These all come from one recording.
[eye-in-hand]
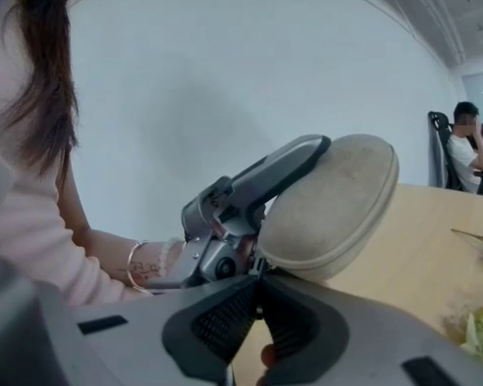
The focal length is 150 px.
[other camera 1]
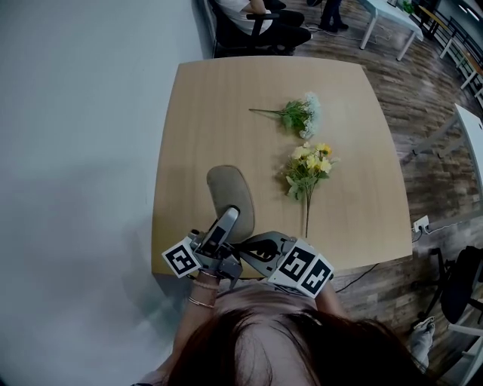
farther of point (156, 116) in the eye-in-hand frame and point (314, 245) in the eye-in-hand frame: point (156, 116) in the eye-in-hand frame
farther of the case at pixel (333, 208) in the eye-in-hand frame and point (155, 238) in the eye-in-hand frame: point (155, 238) in the eye-in-hand frame
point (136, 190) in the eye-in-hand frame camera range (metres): 0.39
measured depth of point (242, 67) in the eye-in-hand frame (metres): 0.38
